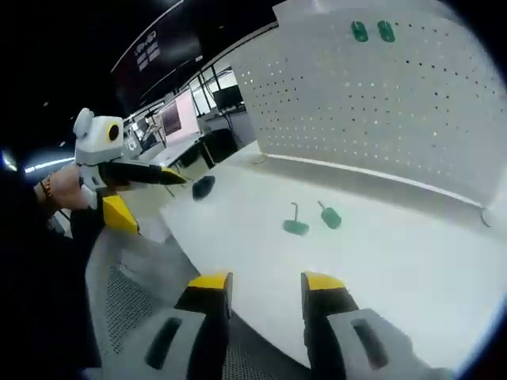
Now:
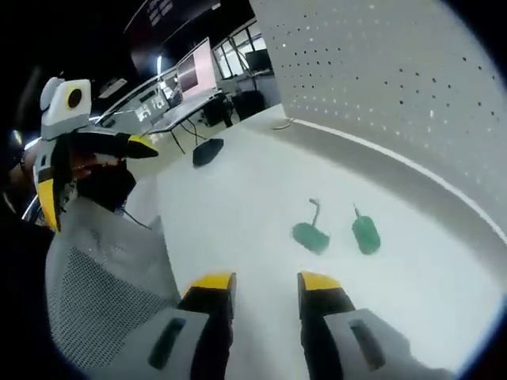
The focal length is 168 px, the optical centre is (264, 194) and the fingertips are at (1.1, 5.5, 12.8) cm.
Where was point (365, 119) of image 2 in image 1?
[330, 148]
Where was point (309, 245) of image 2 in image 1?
[295, 231]
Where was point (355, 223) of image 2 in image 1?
[322, 213]
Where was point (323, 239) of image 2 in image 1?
[305, 227]
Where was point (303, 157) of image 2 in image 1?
[280, 181]
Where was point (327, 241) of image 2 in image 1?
[308, 228]
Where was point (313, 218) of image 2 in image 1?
[295, 215]
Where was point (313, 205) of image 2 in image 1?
[294, 206]
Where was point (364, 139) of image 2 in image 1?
[329, 162]
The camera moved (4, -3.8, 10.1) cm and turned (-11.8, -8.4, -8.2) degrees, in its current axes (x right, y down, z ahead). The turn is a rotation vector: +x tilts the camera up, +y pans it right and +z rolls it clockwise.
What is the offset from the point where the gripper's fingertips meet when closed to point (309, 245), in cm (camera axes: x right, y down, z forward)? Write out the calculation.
Same point in image 1: (295, 231)
Lens distortion: small
Corrected for the turn = (295, 231) rotated by (11.8, 8.4, 8.2) degrees = (317, 202)
Shift in y = 202 - 245 = -43 px
Pixels from centre = 202 - 194 = 8 px
Depth = (focal length * move down - pixels from centre * move ahead) / shift = (168 * (-3.8) - 8 * 10.1) / (-43) = (-638.4 - 80.8) / (-43) = -719.2 / (-43) = 16.7 cm
Right of the camera ~ 4.8 cm
Down from the camera ~ 5.4 cm
From the fingertips = (right, down, depth) - fingertips = (4.8, 5.4, 16.7) - (1.1, 5.5, 12.8) = (3.7, -0.1, 3.9) cm
Is that point where the fingertips would close? no
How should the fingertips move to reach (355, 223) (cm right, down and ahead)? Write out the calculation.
Same point in image 1: (322, 213)
Lens distortion: large, but it has little effect on this depth
Corrected for the turn = (322, 213) rotated by (11.8, 8.4, 8.2) degrees = (350, 189)
Shift in y = 189 - 223 = -34 px
Pixels from centre = 189 - 194 = -5 px
Depth = (focal length * move down - pixels from centre * move ahead) / shift = (168 * (-3.8) - (-5) * 10.1) / (-34) = (-638.4 - (-50.5)) / (-34) = -587.9 / (-34) = 17.3 cm
Right of the camera ~ 10.6 cm
Down from the camera ~ 3.4 cm
From the fingertips = (right, down, depth) - fingertips = (10.6, 3.4, 17.3) - (1.1, 5.5, 12.8) = (9.5, -2.1, 4.5) cm
Is that point where the fingertips would close? no
